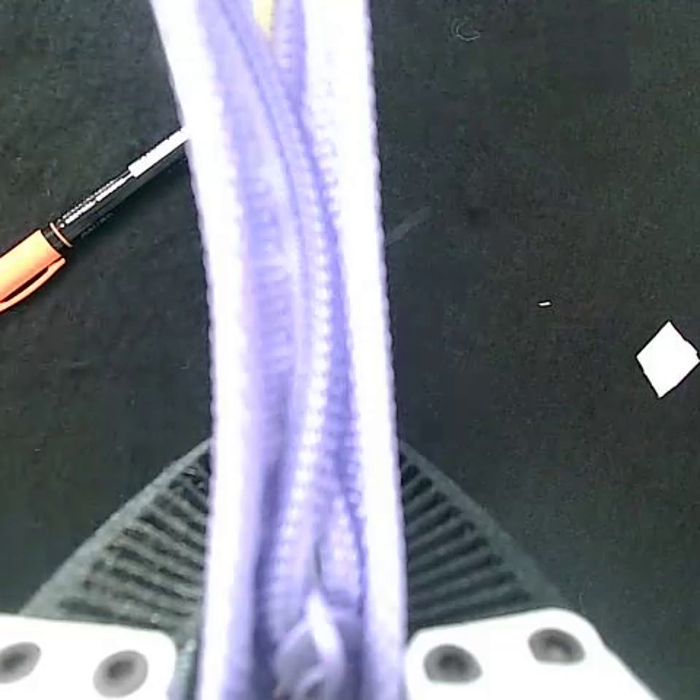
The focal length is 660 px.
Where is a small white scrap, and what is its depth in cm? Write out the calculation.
Location: (668, 358)
Edges: (647, 377), (686, 341)
Apparent span = √((686 - 647)² + (377 - 341)²) = 53 px
True span ≈ 2.1 cm
Distance = focal length · true span / apparent span = 660 · 2.1 / 53 = 26.2 cm
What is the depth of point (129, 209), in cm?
24.9
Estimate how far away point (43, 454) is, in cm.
24.7
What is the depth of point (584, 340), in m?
0.26
